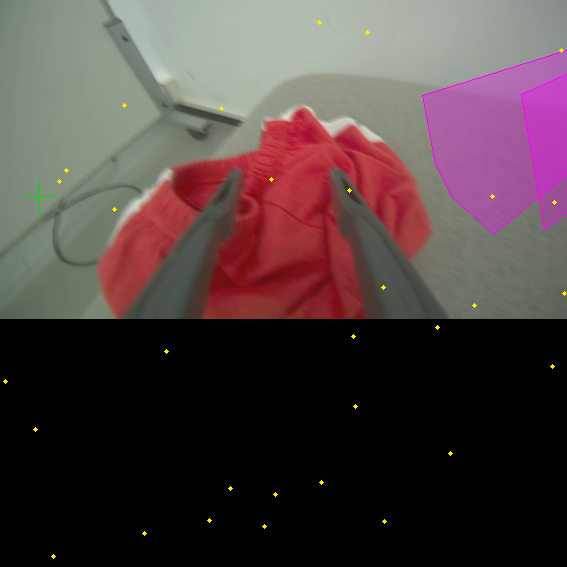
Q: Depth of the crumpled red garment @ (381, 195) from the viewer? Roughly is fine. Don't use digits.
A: Thirteen centimetres
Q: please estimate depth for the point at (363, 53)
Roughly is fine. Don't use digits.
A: Forty-one centimetres
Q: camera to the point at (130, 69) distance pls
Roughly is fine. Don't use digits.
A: Sixty-two centimetres
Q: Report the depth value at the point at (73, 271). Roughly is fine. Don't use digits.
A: Forty-eight centimetres
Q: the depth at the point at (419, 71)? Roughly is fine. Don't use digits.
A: Thirty-nine centimetres
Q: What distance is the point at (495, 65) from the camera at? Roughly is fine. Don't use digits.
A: Thirty-three centimetres
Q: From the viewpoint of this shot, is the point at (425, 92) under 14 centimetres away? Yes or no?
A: No
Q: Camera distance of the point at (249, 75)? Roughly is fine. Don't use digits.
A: Fifty-six centimetres
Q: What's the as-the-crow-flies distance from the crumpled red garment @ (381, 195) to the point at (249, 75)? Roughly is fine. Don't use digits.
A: Fifty-three centimetres
